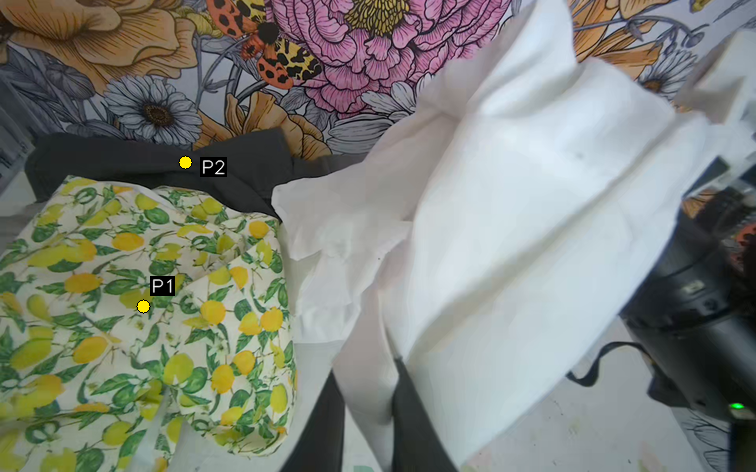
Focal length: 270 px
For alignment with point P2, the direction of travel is left.
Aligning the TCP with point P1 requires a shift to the left.
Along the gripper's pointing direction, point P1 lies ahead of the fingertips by 12 cm.
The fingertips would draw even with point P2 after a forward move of 33 cm.
